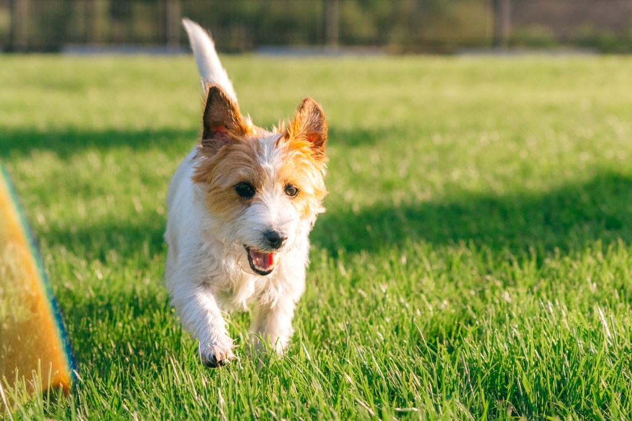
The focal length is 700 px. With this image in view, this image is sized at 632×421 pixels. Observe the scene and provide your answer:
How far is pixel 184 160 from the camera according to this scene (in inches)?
150

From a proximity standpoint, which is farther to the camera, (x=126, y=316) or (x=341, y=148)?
(x=341, y=148)

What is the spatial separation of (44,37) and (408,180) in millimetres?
24895

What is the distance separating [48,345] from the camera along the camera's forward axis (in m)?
3.12

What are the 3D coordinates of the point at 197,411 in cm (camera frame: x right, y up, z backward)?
(-40, -67, -234)

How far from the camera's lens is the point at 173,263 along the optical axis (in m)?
3.54

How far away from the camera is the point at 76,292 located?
3.74 m

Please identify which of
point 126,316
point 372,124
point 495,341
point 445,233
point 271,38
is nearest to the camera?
point 495,341

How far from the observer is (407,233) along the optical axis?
486 cm

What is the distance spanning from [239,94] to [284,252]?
1192 centimetres

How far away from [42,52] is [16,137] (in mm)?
17731

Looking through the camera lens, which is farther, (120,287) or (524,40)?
(524,40)

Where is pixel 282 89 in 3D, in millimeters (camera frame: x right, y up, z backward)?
(-723, 2657, -15258)

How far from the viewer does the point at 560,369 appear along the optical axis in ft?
8.31

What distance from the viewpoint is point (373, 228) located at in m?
5.06

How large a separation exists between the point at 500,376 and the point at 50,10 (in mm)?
28886

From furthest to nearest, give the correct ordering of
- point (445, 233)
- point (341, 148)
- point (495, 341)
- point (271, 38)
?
point (271, 38), point (341, 148), point (445, 233), point (495, 341)

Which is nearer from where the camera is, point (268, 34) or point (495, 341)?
point (495, 341)

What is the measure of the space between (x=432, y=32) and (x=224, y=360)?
27781 mm

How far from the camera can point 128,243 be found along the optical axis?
15.5ft

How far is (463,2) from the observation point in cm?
2820

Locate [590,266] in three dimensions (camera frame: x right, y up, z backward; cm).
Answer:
(150, -31, -381)

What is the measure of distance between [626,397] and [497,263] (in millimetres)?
1744
